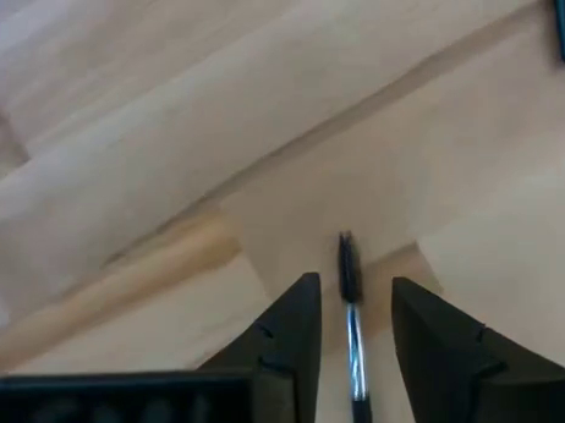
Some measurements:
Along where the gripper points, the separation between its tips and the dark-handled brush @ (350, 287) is 2.0 cm.
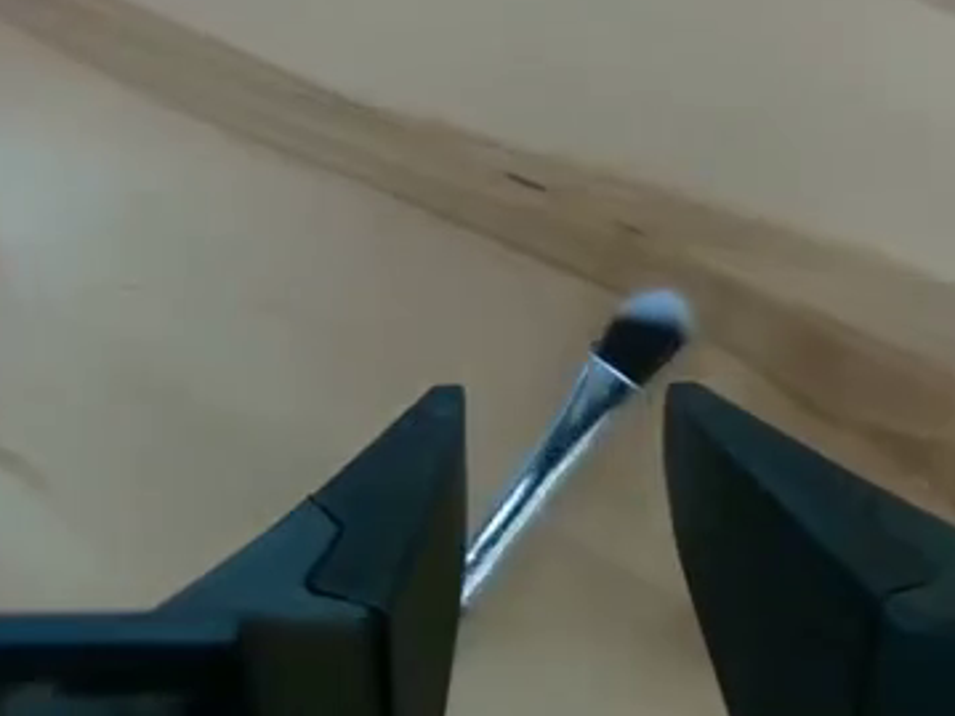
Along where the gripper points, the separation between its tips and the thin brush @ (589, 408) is 1.4 cm.
